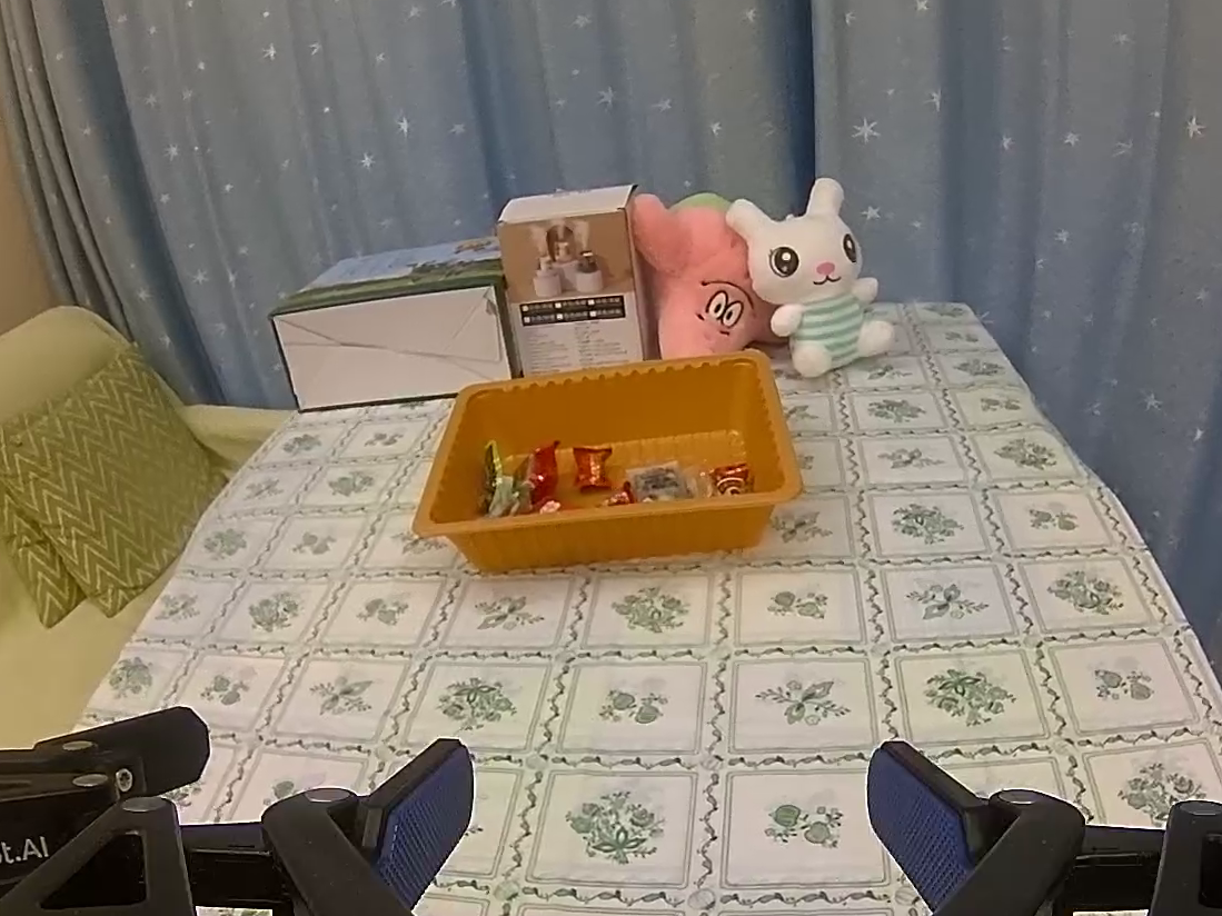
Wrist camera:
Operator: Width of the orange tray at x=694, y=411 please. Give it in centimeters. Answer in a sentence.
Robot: The width of the orange tray at x=694, y=411 is 27.2 cm.
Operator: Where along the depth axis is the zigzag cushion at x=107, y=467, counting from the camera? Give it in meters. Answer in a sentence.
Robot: The zigzag cushion at x=107, y=467 lies at roughly 1.203 m from the camera.
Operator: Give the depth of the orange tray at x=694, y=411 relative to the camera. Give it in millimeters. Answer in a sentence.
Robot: The camera sees the orange tray at x=694, y=411 at a depth of 723 mm.
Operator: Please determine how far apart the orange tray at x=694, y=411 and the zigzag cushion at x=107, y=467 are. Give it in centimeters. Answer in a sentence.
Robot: Going straight from the orange tray at x=694, y=411 to the zigzag cushion at x=107, y=467 covers 110.9 cm.
